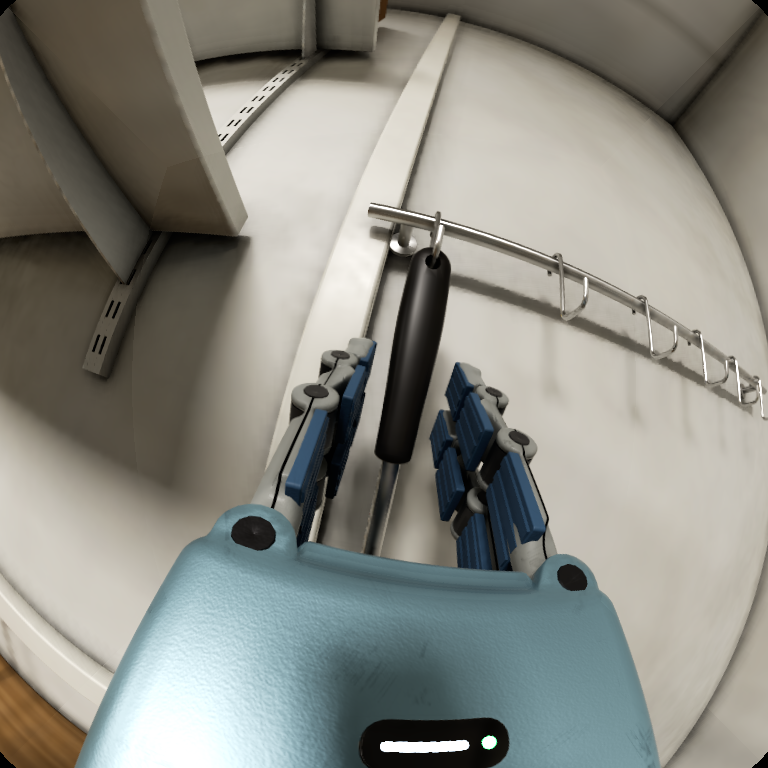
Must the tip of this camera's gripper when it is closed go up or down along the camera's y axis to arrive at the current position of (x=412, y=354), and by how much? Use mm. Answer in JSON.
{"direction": "up", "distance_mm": 27}

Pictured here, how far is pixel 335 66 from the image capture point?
0.326 metres

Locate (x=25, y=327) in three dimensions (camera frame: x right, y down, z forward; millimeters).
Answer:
(-417, -66, 198)

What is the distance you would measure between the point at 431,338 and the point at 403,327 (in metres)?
0.015

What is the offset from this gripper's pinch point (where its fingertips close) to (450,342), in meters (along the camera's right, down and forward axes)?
(0.039, -0.044, 0.083)

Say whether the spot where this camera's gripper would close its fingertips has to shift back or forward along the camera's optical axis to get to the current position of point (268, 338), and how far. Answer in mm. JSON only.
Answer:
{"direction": "forward", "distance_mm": 72}

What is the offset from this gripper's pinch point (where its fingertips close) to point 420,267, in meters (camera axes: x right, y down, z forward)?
(0.011, -0.077, 0.020)

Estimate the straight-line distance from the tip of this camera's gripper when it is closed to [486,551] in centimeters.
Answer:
7.5

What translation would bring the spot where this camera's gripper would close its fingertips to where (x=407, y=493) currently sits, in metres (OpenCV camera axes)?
(0.006, 0.060, 0.057)

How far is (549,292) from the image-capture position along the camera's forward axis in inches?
9.89

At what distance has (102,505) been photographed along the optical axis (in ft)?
0.583

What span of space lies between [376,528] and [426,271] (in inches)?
5.29

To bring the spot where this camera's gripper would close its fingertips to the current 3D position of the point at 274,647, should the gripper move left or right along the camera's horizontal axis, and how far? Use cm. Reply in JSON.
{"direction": "left", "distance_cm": 2.4}

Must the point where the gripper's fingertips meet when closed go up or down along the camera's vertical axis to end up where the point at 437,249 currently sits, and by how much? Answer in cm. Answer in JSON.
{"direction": "up", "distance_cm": 8.8}

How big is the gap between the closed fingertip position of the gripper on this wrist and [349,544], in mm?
110

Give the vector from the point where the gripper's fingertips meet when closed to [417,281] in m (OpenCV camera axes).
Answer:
(0.008, -0.068, 0.018)

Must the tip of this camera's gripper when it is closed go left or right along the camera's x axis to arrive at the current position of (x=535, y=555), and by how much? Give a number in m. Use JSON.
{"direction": "right", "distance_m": 0.026}

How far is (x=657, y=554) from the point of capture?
20.6 centimetres

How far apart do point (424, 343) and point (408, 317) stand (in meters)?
0.016

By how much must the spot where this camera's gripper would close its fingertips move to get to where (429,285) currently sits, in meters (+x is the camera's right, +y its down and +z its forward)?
(0.015, -0.066, 0.017)
